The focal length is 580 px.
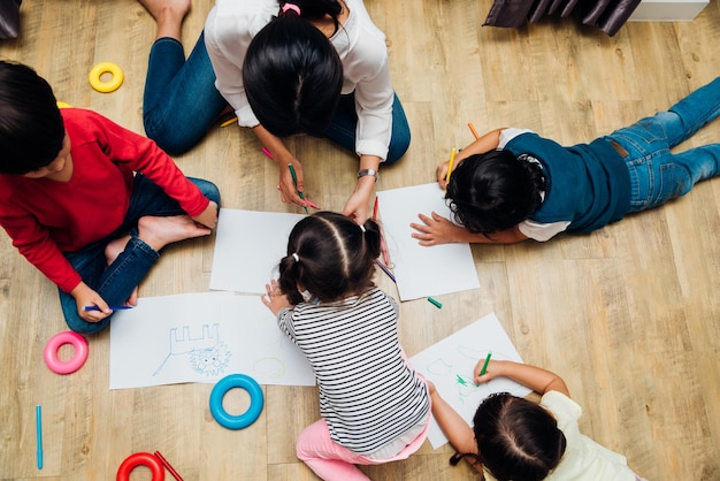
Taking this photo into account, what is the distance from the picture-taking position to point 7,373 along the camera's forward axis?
1146 millimetres

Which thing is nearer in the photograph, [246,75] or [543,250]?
[246,75]

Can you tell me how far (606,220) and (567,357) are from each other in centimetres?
30

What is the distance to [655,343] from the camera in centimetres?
124

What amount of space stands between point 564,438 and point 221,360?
66 cm

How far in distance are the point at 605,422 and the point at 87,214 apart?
1.10m

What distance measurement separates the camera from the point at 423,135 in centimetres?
132

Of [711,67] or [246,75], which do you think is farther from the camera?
[711,67]

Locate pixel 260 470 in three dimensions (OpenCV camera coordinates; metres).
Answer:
(-0.20, 0.45, 1.13)

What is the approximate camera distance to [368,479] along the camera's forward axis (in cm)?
111

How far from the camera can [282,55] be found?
77 centimetres

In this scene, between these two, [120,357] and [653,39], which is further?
[653,39]

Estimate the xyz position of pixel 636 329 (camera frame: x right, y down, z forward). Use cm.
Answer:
(60, 19, 125)

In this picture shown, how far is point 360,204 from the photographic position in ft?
3.87

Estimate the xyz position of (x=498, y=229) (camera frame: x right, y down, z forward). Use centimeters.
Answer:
(27, -2, 112)

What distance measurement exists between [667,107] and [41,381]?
1512 millimetres

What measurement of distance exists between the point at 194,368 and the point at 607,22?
3.94 ft

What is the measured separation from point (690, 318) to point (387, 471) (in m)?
0.74

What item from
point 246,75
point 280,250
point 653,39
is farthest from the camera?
point 653,39

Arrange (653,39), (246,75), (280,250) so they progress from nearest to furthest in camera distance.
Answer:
(246,75) → (280,250) → (653,39)

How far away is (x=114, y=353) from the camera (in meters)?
1.15

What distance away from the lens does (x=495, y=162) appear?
3.47 feet

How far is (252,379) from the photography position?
3.78 feet
